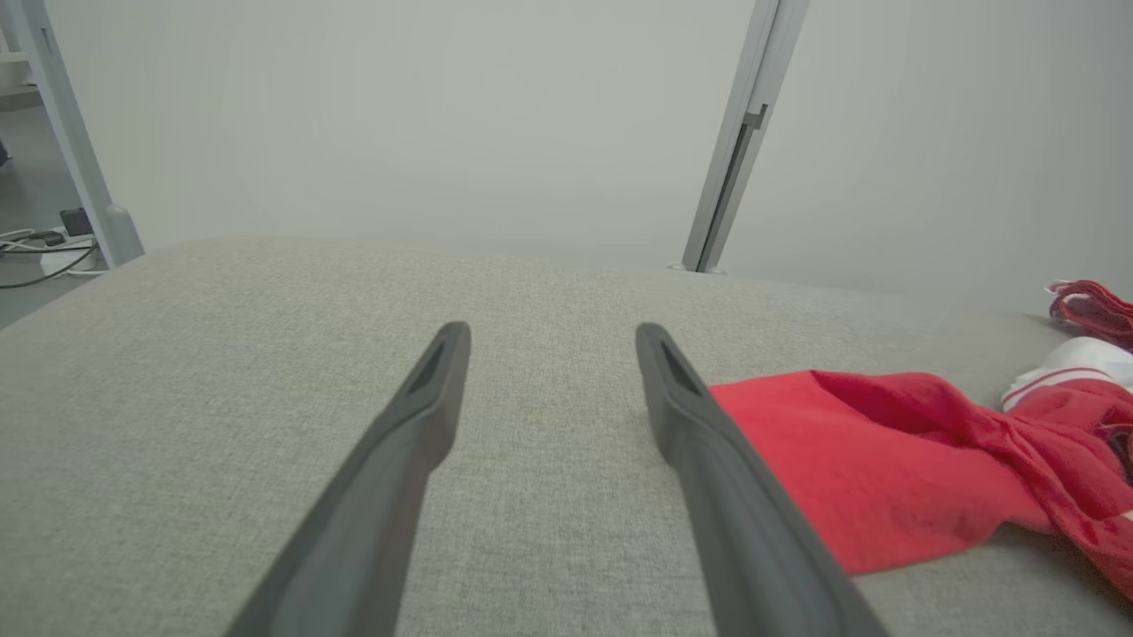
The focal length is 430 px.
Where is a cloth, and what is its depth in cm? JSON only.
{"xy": [910, 467], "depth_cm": 18.6}
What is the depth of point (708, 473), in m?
0.067
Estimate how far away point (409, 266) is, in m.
0.385
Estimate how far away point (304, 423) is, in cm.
21.8
